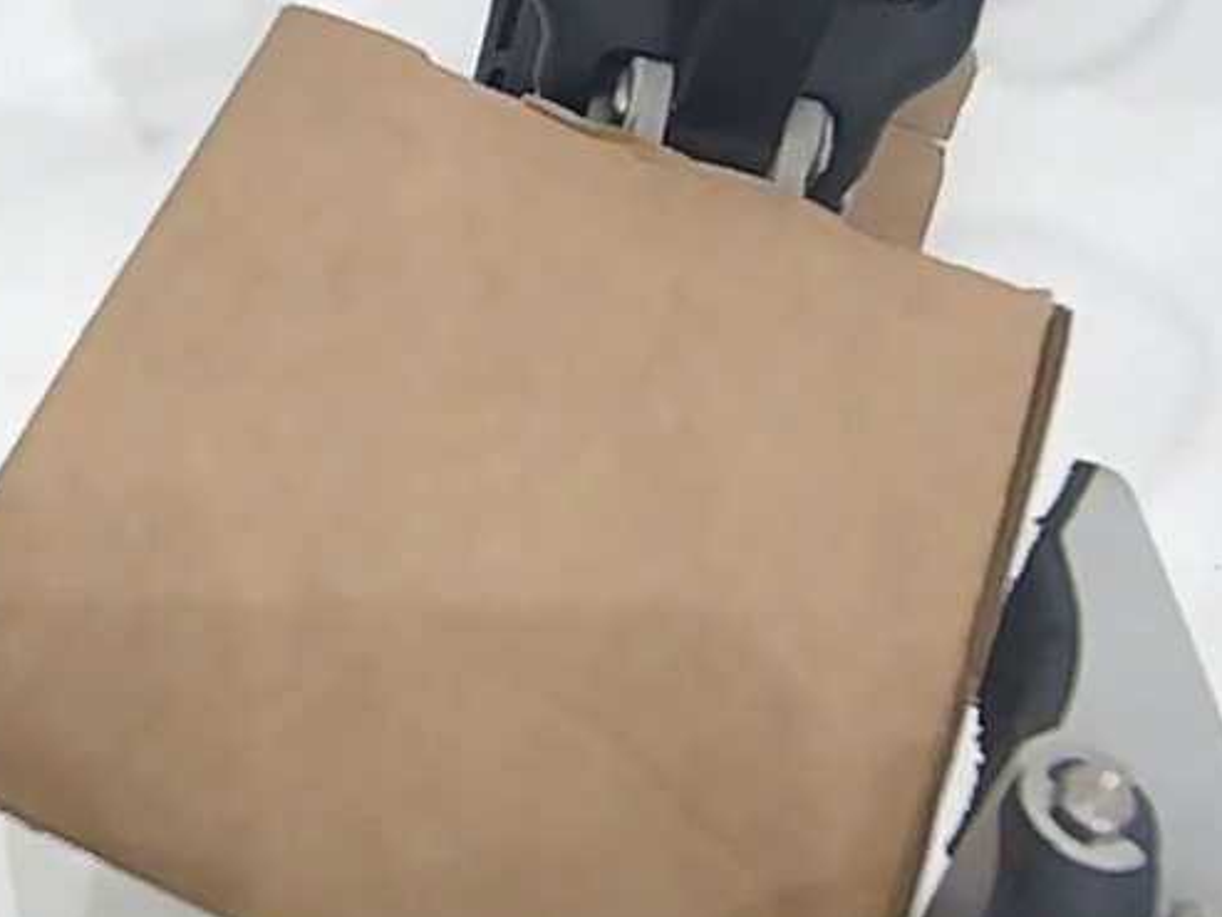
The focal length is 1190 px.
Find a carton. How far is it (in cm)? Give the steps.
Location: (474, 596)
Opposite edges: (45, 394), (953, 748)
Size in the image = √((953 - 45)² + (748 - 394)²) = 975 px
True size ≈ 8.0 cm
Distance = focal length × true size / size in the image = 1190 × 8.0 / 975 = 9.8 cm
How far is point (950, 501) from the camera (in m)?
0.10
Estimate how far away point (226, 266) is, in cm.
10.7
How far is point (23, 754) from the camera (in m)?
0.09
